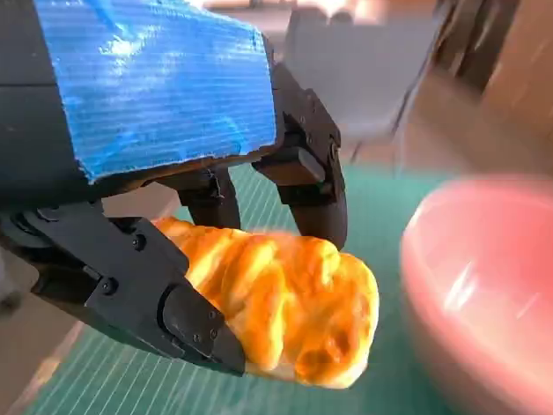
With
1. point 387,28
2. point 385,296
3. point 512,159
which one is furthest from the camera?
point 512,159

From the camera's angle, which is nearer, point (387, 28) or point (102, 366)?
point (102, 366)

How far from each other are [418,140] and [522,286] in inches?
70.23

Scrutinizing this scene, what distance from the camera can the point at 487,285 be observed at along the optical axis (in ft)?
0.954

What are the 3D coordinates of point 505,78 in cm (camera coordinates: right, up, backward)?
(136.6, 76.5, -204.2)

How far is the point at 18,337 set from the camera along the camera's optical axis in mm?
849

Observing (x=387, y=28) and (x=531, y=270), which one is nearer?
(x=531, y=270)

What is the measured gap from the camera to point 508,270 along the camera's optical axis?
0.938 ft

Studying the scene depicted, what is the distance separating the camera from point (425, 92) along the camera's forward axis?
8.295 feet

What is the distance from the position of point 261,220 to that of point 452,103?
2.449m

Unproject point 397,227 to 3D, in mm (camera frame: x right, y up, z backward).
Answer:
(137, -23, -390)

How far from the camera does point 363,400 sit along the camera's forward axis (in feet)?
0.783

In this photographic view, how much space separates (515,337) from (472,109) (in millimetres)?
2439

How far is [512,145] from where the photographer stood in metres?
1.903

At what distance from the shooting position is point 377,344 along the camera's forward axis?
0.897 feet

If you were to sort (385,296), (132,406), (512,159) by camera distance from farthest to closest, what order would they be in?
(512,159), (385,296), (132,406)

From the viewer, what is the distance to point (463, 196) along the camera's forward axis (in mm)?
274

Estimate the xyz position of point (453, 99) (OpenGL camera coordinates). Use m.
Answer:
(1.260, 0.769, -2.440)

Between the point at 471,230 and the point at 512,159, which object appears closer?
the point at 471,230

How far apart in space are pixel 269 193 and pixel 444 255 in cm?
22.0

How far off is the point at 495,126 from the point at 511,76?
0.949 ft

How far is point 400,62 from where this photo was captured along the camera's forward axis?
909 mm

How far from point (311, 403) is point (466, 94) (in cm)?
275.9
